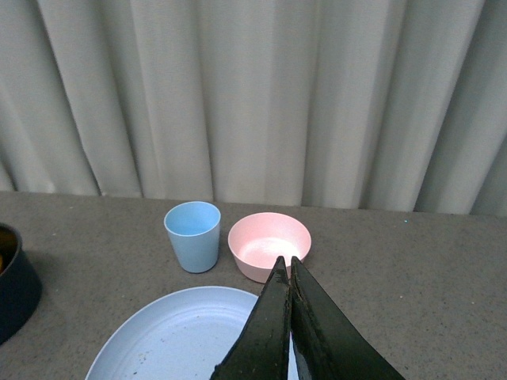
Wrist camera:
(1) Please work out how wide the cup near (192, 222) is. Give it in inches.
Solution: Around 2.6 inches, I'd say.
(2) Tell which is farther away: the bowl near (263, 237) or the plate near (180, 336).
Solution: The bowl is the farther one.
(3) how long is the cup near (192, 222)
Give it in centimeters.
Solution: 10.3 centimeters, roughly.
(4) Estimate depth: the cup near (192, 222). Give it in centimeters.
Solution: I'd estimate 47.9 centimeters.
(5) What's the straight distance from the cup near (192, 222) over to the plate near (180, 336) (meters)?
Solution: roughly 0.167 meters
